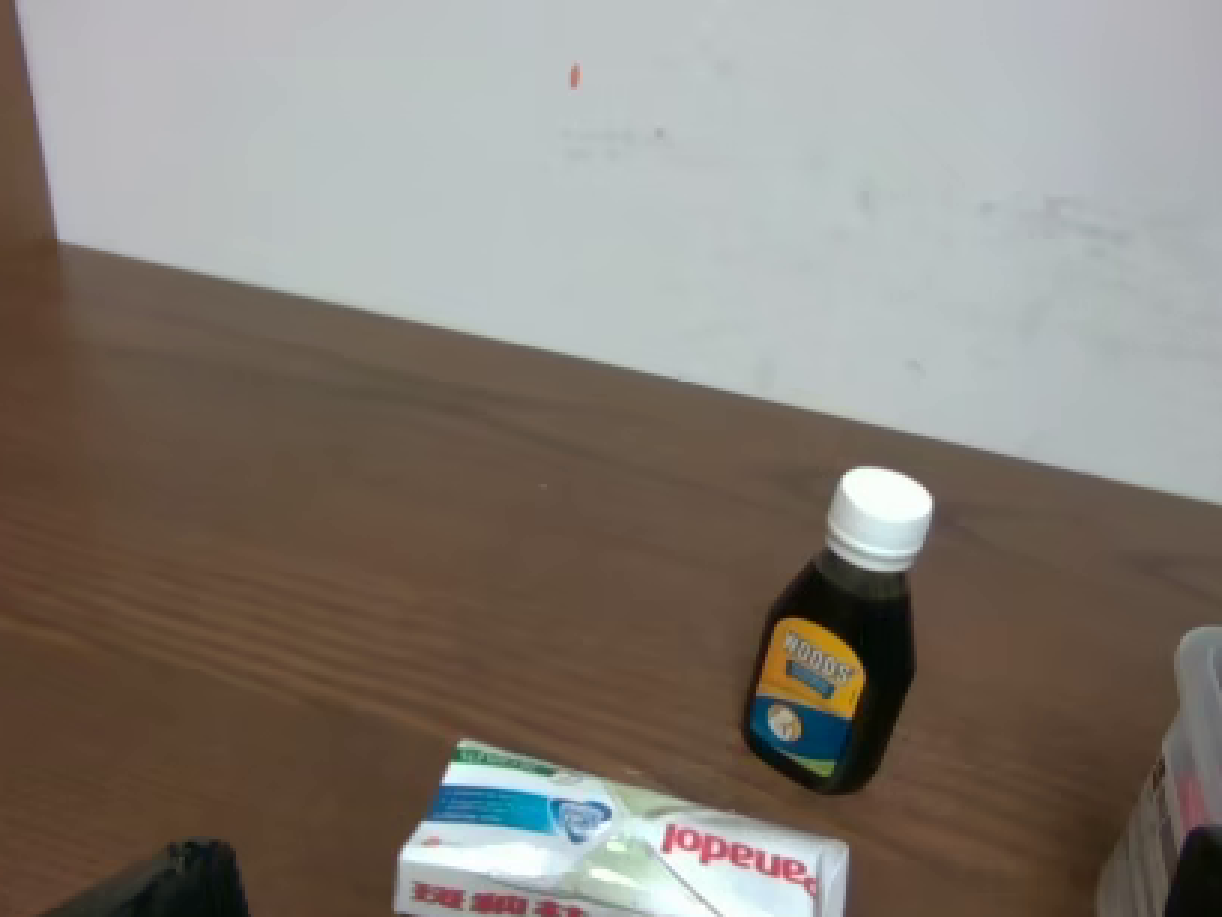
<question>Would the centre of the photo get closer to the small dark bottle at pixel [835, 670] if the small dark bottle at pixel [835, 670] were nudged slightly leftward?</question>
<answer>Yes</answer>
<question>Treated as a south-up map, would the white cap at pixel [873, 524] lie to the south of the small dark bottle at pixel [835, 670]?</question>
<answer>Yes</answer>
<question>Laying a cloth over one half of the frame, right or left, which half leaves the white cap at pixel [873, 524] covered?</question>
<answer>Right</answer>
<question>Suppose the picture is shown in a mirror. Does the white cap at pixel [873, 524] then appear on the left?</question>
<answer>Yes</answer>
